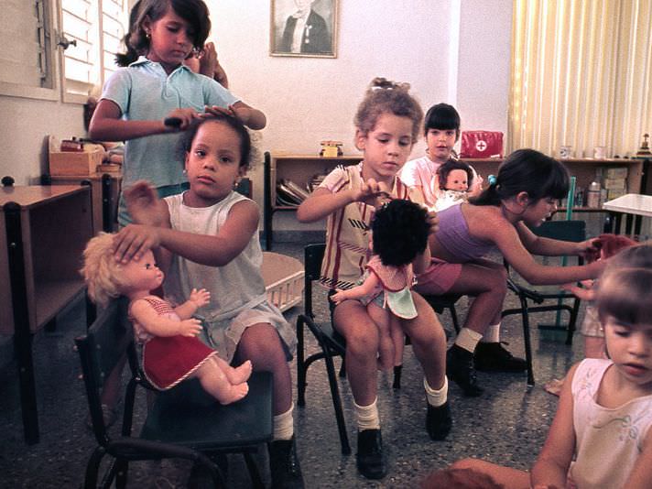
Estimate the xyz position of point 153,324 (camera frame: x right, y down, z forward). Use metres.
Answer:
(-0.37, 0.17, 1.30)

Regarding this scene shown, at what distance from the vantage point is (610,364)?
116 cm

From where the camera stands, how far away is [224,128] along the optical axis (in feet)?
5.06

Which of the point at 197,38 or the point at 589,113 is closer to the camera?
the point at 197,38

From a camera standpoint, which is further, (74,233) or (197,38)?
(74,233)

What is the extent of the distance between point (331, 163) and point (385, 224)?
401 centimetres

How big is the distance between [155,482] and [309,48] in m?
4.62

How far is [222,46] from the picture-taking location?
5.57 meters

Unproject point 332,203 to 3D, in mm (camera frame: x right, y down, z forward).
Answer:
(20, -120, 1793)

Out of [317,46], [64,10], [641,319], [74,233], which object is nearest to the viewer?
[641,319]

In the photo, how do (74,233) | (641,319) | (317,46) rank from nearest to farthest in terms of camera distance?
(641,319)
(74,233)
(317,46)

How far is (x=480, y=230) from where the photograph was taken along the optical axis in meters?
2.24

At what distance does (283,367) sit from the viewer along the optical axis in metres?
1.53

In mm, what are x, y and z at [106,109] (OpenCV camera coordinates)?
(-675, -416, 1882)

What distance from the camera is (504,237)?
7.08 feet

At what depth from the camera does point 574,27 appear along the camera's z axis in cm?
573

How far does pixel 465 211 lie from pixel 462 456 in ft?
2.94

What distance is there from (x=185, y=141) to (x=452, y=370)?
1441mm

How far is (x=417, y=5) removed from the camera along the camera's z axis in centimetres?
568

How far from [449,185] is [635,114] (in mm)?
3870

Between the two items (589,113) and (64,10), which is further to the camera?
(589,113)

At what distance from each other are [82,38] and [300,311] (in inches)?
88.1

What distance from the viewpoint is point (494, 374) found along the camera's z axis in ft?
8.72
